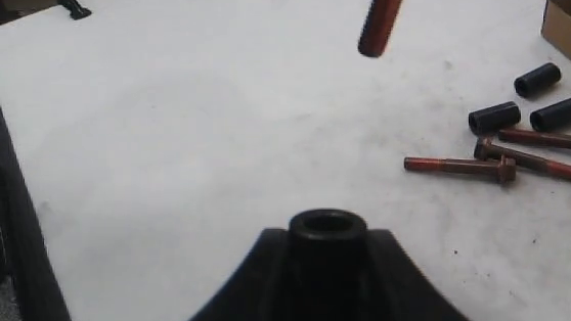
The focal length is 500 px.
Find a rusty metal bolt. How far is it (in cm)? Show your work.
Position in the image: (503, 171)
Endpoints: (407, 170), (515, 170)
Apparent span = 515 - 407 = 108 px
Real span ≈ 7.1 cm
Distance from the camera = focal length × real span / apparent span = 500 × 7.1 / 108 = 32.9 cm
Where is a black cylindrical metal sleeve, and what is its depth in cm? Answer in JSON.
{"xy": [567, 111], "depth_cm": 36.2}
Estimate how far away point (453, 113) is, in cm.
39.2
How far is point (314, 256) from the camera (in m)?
0.104
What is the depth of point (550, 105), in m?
0.366
